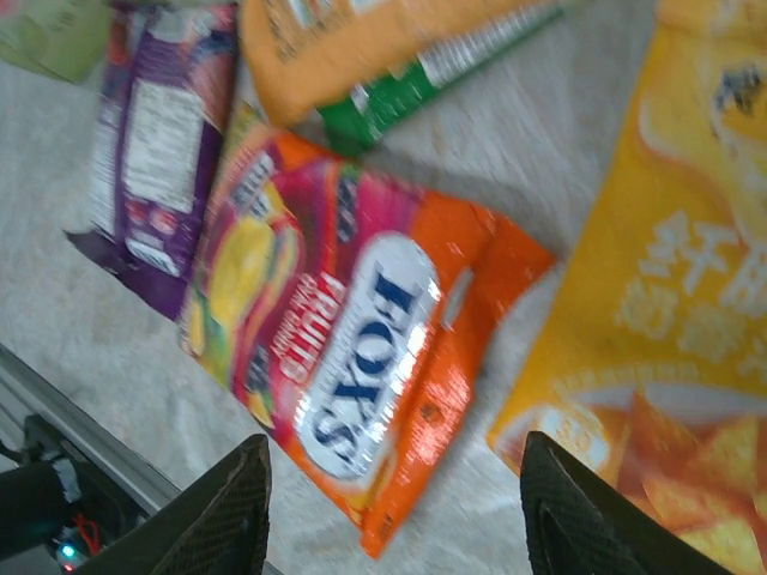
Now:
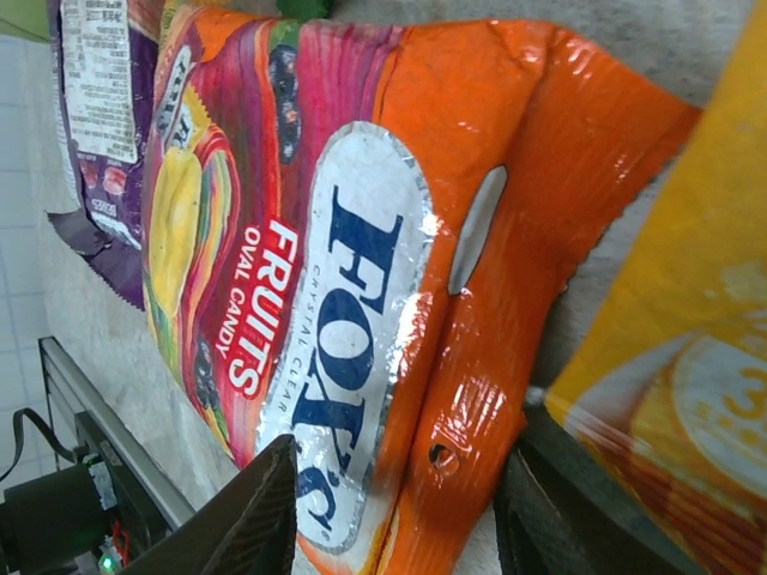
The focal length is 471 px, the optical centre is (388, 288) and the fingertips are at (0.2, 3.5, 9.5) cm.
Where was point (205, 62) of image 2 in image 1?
[286, 173]
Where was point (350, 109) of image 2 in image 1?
[392, 225]
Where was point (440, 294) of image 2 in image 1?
[438, 329]
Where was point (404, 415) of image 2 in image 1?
[410, 392]
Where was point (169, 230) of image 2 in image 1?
[238, 271]
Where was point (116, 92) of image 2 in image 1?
[181, 161]
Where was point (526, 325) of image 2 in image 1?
[478, 347]
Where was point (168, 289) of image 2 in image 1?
[229, 310]
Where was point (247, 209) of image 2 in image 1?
[308, 266]
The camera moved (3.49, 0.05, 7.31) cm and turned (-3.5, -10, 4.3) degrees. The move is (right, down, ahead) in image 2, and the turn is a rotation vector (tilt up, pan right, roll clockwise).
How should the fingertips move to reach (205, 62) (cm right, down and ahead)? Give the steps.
In image 1: (286, 173)
Lens distortion: small
Without the rotation = (286, 173) rotated by (3.5, 10, -4.3) degrees = (359, 150)
Shift in x = 359 - 205 = 154 px
Pixels from centre = 359 - 388 = -29 px
Depth = (focal length * move right - pixels from centre * move ahead) / shift = (471 * 3.49 - (-29) * 7.31) / 154 = (1643.79 - (-211.99)) / 154 = 1855.78 / 154 = 12.1 cm
Right of the camera = (x - centre x) * depth / focal length = (205 - 388) * 12.1 / 471 = -4.7 cm
Down from the camera = (y - centre y) * depth / focal length = (62 - 288) * 12.1 / 471 = -5.8 cm
From the fingertips = (right, down, depth) - fingertips = (-4.7, -5.8, 12.1) - (0.2, 3.5, 9.5) = (-4.9, -9.3, 2.6) cm
Between the fingers? no
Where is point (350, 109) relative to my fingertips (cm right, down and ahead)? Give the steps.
In image 1: (392, 225)
Lens distortion: small
Without the rotation = (392, 225) rotated by (3.5, 10, -4.3) degrees = (470, 191)
Shift in x = 470 - 350 = 120 px
Pixels from centre = 470 - 388 = 82 px
Depth = (focal length * move right - pixels from centre * move ahead) / shift = (471 * 3.49 - 82 * 7.31) / 120 = (1643.79 - 599.42) / 120 = 1044.37 / 120 = 8.7 cm
Right of the camera = (x - centre x) * depth / focal length = (350 - 388) * 8.7 / 471 = -0.7 cm
Down from the camera = (y - centre y) * depth / focal length = (109 - 288) * 8.7 / 471 = -3.3 cm
From the fingertips = (right, down, depth) - fingertips = (-0.7, -3.3, 8.7) - (0.2, 3.5, 9.5) = (-0.9, -6.8, -0.8) cm
Between the fingers? no
